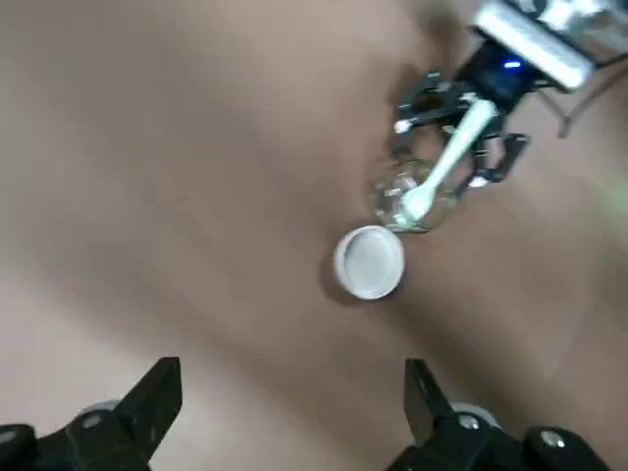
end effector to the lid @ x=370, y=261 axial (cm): 29.1
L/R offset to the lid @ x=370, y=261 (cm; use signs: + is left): -6.7
